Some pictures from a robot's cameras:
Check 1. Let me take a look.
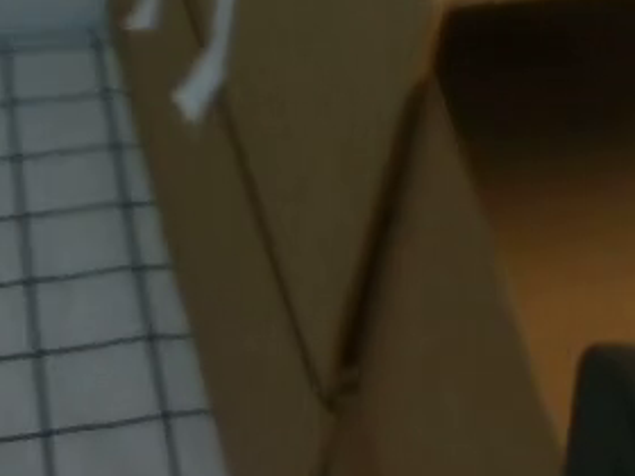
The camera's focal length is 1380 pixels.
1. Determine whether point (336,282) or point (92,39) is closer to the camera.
Closer: point (336,282)
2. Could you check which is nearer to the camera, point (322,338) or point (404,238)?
point (404,238)
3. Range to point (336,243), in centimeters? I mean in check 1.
It's roughly 38.6 centimetres from the lens.
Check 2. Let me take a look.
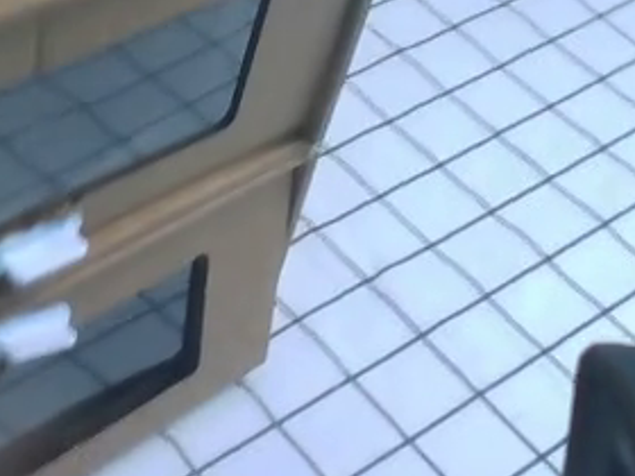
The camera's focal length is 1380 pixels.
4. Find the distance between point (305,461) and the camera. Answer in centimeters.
Its depth is about 62.5 centimetres.
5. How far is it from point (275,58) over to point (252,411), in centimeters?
Approximately 22.0 centimetres.
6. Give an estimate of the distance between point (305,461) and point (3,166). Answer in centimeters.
It's about 25.7 centimetres.
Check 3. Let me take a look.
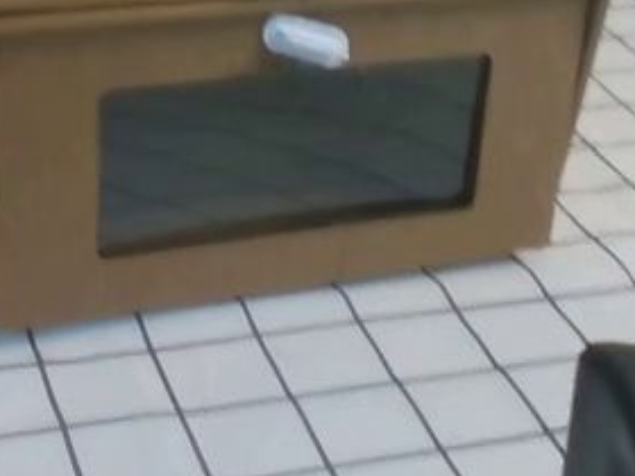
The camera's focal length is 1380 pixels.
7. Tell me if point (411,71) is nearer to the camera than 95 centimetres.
Yep
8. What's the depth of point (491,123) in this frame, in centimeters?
61.8 centimetres or so.
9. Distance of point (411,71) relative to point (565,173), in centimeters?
Somewhere around 15.3 centimetres.
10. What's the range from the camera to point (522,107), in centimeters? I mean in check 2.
81.1 centimetres or so.
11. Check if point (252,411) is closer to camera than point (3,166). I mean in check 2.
Nope
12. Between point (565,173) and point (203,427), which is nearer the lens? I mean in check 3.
That's point (203,427).
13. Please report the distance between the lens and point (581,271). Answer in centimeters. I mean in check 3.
64.1 centimetres, roughly.
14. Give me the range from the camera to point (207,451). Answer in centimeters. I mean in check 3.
It's 51.2 centimetres away.
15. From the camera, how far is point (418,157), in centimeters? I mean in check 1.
Close to 33.7 centimetres.
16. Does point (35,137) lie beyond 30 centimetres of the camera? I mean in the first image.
Yep
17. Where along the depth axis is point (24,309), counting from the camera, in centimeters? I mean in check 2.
45.8 centimetres, roughly.
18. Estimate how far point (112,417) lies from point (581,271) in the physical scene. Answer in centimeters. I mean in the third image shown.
Best guess: 23.7 centimetres.
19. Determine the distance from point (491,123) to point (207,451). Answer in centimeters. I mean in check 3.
It comes to 20.4 centimetres.
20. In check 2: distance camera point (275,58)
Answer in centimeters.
Roughly 46.9 centimetres from the viewpoint.
